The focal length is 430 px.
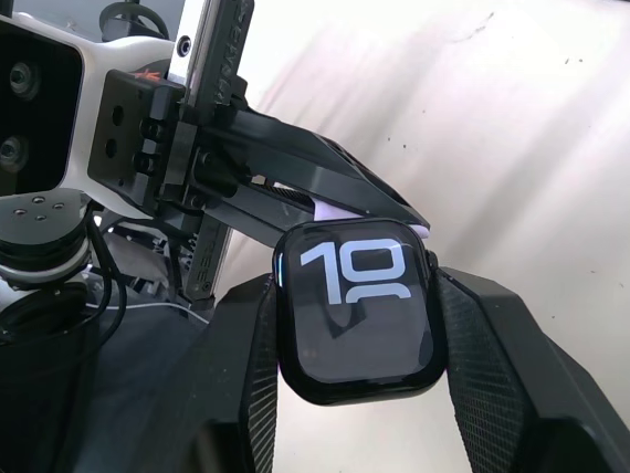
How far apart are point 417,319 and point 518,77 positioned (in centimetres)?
14.4

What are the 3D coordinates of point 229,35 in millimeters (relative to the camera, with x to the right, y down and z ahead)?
(-25, -59, 128)

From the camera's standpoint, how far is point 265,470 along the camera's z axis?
6.8 cm

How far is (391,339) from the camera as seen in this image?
0.291 feet

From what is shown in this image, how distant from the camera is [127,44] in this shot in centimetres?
14.7

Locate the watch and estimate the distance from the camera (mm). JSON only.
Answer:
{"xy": [358, 311], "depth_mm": 91}

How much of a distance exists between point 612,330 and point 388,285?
3.26 inches

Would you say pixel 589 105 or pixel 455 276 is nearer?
pixel 455 276

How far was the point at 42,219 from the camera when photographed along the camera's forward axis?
0.791 feet

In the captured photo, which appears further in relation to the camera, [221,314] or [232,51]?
[232,51]

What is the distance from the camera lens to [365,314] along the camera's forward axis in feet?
0.30

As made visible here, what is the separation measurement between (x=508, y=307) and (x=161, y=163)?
0.10 meters

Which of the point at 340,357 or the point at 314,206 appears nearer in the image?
the point at 340,357

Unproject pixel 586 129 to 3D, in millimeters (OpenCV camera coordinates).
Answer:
(97, -38, 156)

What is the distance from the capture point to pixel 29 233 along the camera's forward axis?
239 mm

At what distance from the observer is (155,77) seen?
134mm

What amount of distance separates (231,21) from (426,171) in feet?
0.38

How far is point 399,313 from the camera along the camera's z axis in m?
0.09
